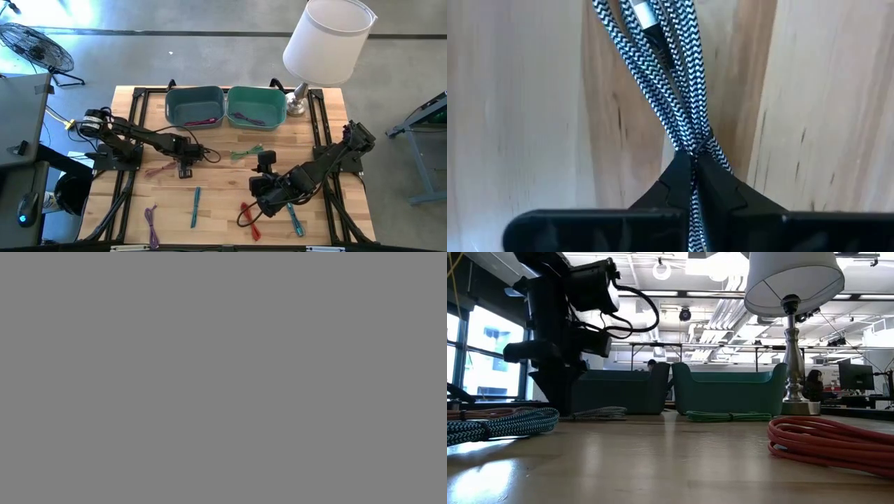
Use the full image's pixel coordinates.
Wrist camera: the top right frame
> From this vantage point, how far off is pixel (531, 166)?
approx. 10.8 cm
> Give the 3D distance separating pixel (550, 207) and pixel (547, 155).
approx. 2.7 cm
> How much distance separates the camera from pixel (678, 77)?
approx. 9.5 cm
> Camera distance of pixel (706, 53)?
approx. 9.6 cm
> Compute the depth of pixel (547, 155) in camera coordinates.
approx. 10.7 cm
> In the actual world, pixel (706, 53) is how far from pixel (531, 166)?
approx. 9.7 cm
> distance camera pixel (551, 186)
approx. 11.0 cm
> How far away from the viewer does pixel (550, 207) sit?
approx. 11.2 cm
